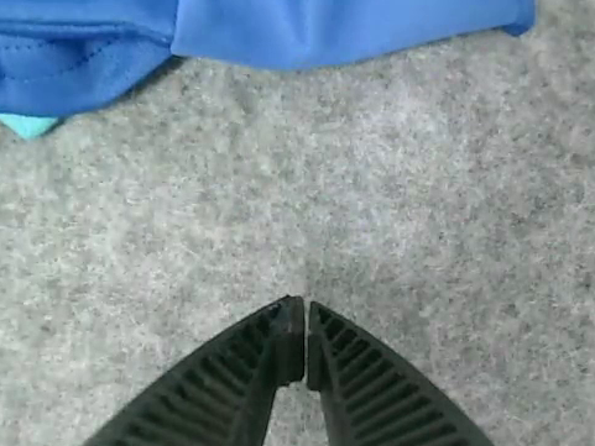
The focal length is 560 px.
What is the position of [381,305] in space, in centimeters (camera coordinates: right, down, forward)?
(2.1, 2.1, 13.7)

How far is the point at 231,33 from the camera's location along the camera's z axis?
135 millimetres

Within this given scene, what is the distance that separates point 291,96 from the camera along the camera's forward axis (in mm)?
142

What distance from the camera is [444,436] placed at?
84 millimetres

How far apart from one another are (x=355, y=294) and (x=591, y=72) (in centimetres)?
8.4

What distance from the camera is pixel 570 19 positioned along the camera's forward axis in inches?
5.54

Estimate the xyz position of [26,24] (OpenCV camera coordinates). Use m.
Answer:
(-0.061, -0.045, 0.132)

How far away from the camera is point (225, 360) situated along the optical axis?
0.339 ft

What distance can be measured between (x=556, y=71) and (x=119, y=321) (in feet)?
0.415

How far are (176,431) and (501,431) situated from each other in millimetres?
85

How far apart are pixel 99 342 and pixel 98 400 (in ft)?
0.045

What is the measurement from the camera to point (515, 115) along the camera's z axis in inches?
5.48

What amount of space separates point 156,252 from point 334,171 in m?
0.048

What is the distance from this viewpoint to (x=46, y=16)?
133mm

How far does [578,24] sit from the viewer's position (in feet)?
0.461

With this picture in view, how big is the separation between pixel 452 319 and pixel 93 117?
10.2 cm

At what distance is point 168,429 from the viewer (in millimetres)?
86

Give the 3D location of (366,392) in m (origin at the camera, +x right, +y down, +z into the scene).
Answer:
(0.012, 0.029, 0.095)
